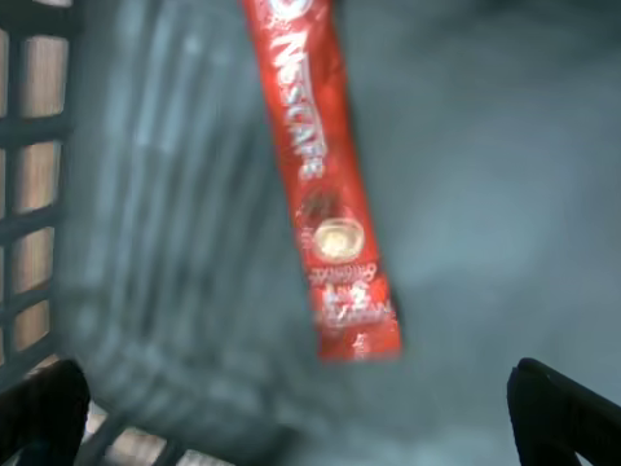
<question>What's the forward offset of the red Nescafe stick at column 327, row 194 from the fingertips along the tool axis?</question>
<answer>The red Nescafe stick at column 327, row 194 lies ahead of the gripper tips, along the gripper axis, by 7.6 centimetres.</answer>
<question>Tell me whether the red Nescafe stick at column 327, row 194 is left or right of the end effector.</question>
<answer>Measured against the claw, the red Nescafe stick at column 327, row 194 lies right.</answer>
